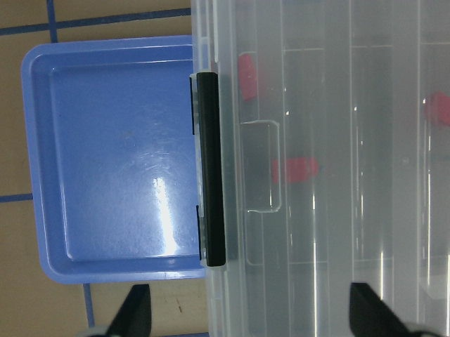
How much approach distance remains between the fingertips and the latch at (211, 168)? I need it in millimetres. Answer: Around 142 millimetres forward.
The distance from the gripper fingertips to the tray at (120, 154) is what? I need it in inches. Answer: I'd put it at 14.1 inches.
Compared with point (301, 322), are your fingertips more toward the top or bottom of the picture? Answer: The fingertips are nearer the top of the picture than point (301, 322).
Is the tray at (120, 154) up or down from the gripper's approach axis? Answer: It's up in the gripper's frame.
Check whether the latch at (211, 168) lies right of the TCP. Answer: Nope
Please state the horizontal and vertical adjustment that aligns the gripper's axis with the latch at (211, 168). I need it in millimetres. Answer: Go 26 millimetres left and 44 millimetres up.
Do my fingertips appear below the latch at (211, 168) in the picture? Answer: Yep.
